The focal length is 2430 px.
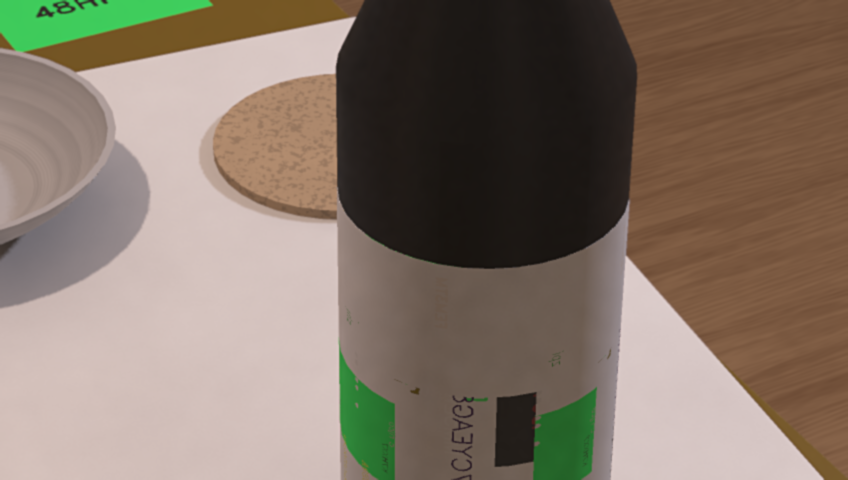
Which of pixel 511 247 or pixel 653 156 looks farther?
pixel 653 156

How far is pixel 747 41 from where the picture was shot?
240.2 cm

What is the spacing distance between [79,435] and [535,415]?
209mm

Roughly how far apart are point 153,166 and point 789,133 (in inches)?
55.62

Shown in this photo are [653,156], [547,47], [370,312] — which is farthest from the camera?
[653,156]

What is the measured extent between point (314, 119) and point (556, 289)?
1.131ft

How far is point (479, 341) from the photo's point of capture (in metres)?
0.61

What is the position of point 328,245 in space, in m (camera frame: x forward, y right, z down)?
(0.875, -0.034, 0.002)

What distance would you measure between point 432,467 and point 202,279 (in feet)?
0.78

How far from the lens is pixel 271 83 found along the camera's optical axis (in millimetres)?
970

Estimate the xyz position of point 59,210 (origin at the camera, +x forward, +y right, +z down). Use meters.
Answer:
(0.853, -0.128, -0.010)

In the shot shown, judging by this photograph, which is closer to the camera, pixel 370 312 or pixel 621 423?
pixel 370 312

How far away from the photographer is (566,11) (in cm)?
58.0

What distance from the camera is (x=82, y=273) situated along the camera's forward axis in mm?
859

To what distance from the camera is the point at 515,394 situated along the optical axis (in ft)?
2.04

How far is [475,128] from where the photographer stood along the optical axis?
1.899ft

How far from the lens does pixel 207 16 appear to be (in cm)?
101.9

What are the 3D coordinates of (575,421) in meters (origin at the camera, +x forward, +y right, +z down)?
(0.638, 0.040, 0.048)

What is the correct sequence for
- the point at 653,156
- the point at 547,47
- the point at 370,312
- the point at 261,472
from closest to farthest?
the point at 547,47 < the point at 370,312 < the point at 261,472 < the point at 653,156

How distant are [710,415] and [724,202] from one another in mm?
1378

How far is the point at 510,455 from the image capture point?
2.078 ft

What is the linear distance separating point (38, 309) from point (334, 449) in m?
0.13
